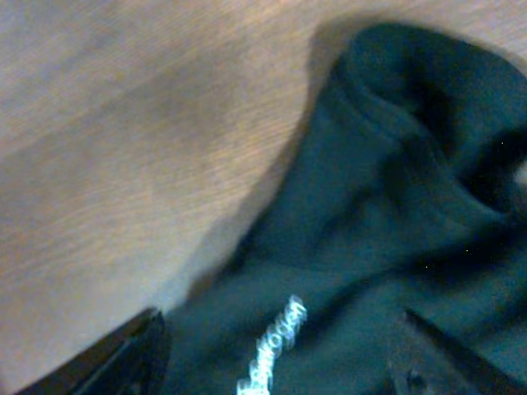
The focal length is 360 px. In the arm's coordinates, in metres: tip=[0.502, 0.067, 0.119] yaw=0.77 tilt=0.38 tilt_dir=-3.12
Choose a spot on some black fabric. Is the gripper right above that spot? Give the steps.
Black fabric: at (389, 232)
Spot straight below the gripper: (334, 226)
Gap right in the picture ≈ 0.029 m
Gap up in the picture ≈ 0.000 m
Picture right, in the arm's axes = (cos(yaw), sin(yaw)) = (cos(0.77), sin(0.77)) = (0.718, 0.696)
Picture up, in the arm's axes = (-sin(yaw), cos(yaw)) = (-0.696, 0.718)
Move = gap right * picture right + gap up * picture up = 0.029 * (0.718, 0.696) + 0.000 * (-0.696, 0.718) = (0.021, 0.020) m
Goal = tip + move = (0.502, 0.067) + (0.021, 0.020) = (0.523, 0.087) m
Distance to move = sqrt(0.021^2 + 0.020^2) = 0.029 m
Lined up (within 0.02 m)? 0.029 >= 0.02, so no
